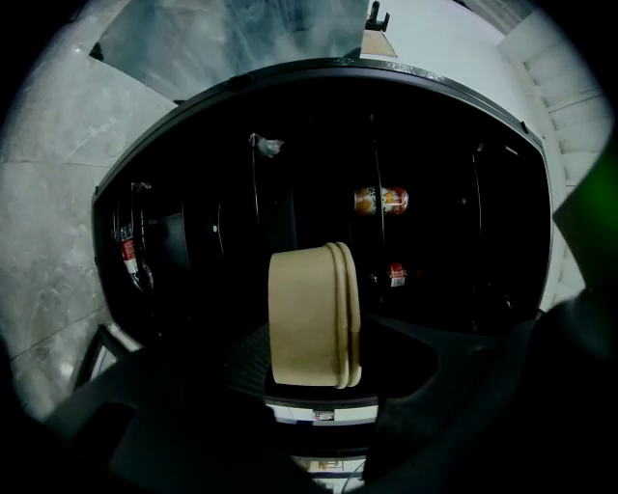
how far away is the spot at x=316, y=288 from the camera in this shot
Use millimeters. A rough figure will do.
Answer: approximately 81 mm
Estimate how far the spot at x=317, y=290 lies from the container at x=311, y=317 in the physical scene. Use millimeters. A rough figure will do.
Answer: approximately 16 mm
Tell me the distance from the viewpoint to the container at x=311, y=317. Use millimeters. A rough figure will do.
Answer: approximately 77 mm
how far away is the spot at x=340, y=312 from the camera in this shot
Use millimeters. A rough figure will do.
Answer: approximately 73 mm
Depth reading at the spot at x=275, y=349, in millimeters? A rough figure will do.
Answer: approximately 76 mm
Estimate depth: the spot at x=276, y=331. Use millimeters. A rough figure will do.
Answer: approximately 78 mm
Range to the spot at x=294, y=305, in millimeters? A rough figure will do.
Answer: approximately 81 mm
